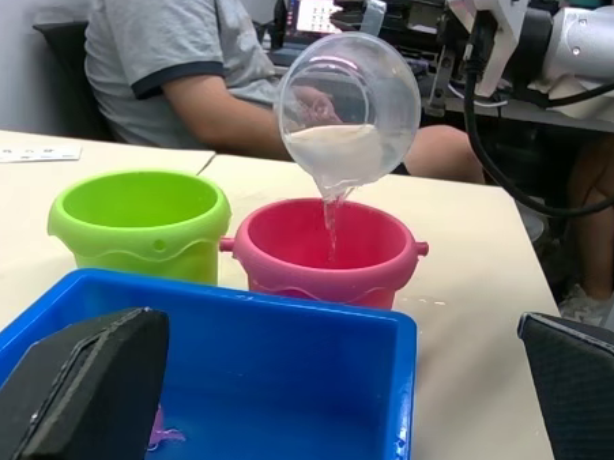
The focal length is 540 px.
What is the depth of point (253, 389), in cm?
31.5
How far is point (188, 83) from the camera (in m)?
0.923
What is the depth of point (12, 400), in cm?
6.1
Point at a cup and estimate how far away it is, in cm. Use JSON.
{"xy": [158, 203], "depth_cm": 41.7}
